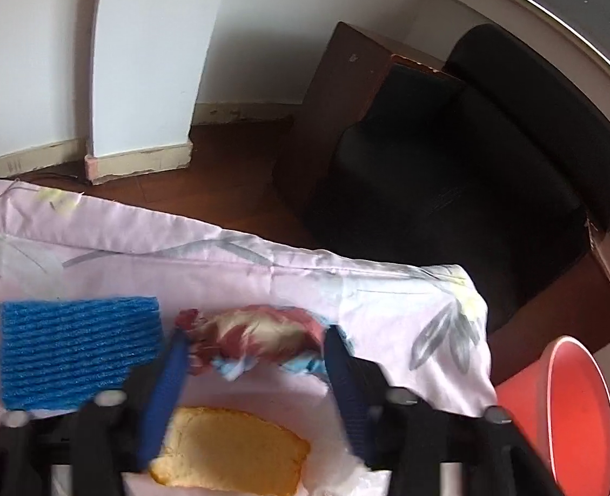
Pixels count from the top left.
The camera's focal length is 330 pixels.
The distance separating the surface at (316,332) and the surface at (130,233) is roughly 5in.
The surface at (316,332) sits 5in from the camera.
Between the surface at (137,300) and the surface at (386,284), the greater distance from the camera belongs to the surface at (386,284).
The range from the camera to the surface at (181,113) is 31in.
